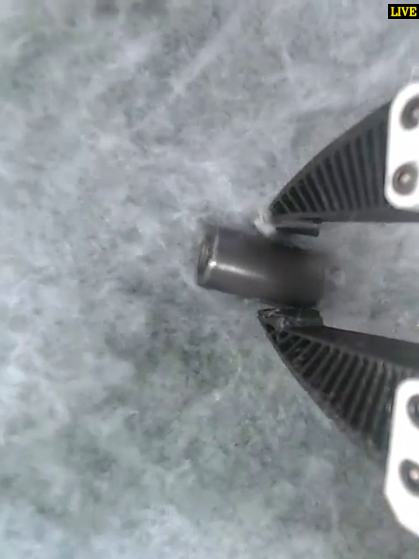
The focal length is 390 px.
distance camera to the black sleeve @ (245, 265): 12 cm
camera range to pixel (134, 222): 12 cm
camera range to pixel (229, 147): 12 cm
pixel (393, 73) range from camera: 13 cm
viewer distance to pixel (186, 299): 12 cm
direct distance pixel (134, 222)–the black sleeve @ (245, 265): 4 cm
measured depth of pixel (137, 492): 12 cm
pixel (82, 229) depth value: 12 cm
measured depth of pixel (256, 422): 13 cm
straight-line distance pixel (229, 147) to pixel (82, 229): 5 cm
